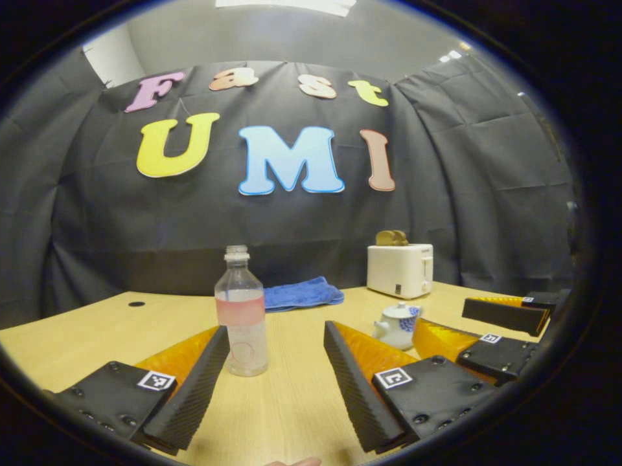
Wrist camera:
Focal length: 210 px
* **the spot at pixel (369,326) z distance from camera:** 38.5 centimeters.
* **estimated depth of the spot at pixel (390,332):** 27.4 centimeters.
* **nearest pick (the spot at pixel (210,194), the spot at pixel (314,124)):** The spot at pixel (210,194).
